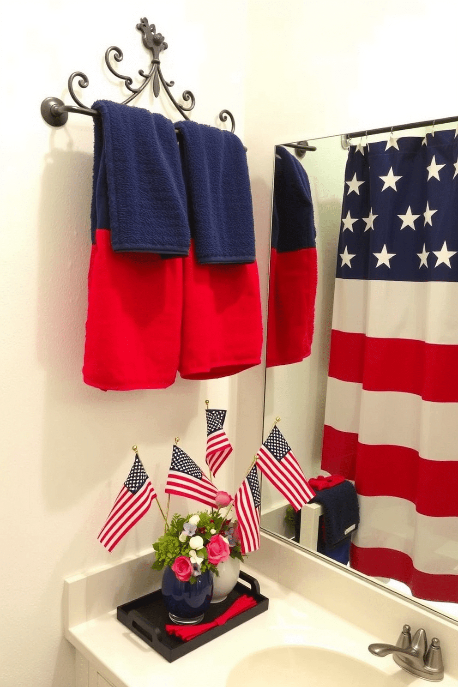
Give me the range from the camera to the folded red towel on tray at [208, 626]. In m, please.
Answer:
roughly 1.66 m
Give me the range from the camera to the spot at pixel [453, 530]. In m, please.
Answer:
roughly 1.59 m
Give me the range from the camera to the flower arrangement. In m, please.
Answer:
roughly 1.65 m
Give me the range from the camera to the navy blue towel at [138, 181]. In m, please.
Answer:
roughly 1.54 m
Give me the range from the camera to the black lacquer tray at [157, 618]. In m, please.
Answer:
roughly 1.69 m
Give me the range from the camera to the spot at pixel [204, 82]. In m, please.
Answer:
roughly 1.78 m
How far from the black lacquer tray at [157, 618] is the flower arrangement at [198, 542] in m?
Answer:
roughly 0.18 m
